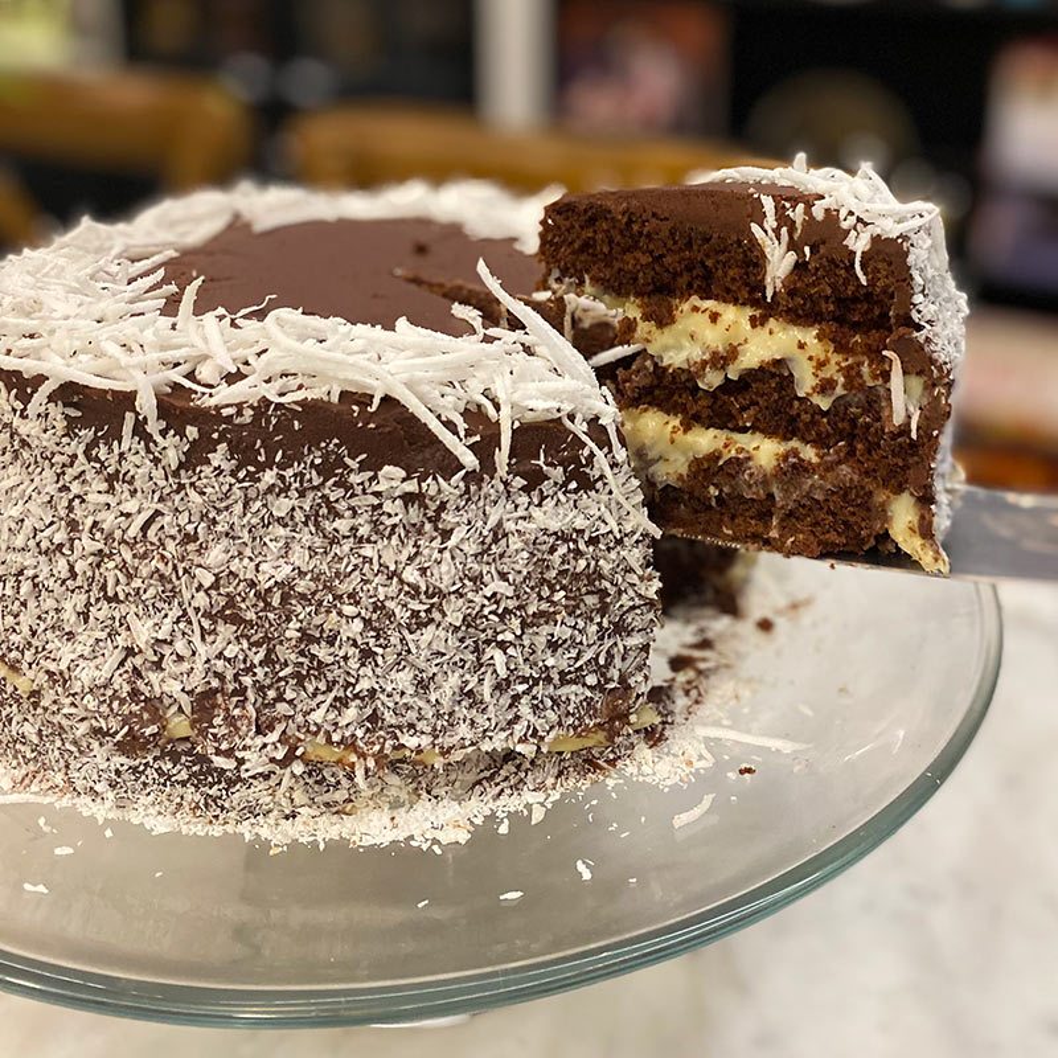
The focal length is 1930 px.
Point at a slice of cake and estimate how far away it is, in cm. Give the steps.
Pixel: (778, 352)
Edge pixels: (643, 189), (944, 570)
Size in the image = sqrt((944 - 643)^2 + (570 - 189)^2) = 486 px
Real size: about 12.5 cm
Distance from the camera = focal length * real size / size in the image = 1930 * 12.5 / 486 = 49.6 cm
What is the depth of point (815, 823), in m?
0.437
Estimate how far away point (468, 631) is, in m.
0.442
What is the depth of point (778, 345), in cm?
49.4
